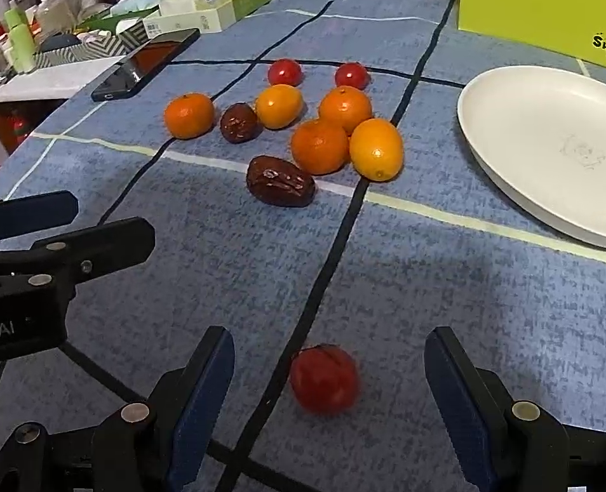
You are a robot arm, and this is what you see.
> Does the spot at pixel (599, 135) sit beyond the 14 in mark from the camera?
No.
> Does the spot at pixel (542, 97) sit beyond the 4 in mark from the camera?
Yes.
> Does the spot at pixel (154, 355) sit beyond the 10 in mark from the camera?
No.
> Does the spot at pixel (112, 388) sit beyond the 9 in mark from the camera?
No.
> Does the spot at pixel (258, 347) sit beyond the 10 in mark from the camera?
No.
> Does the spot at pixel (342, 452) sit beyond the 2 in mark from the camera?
Yes.
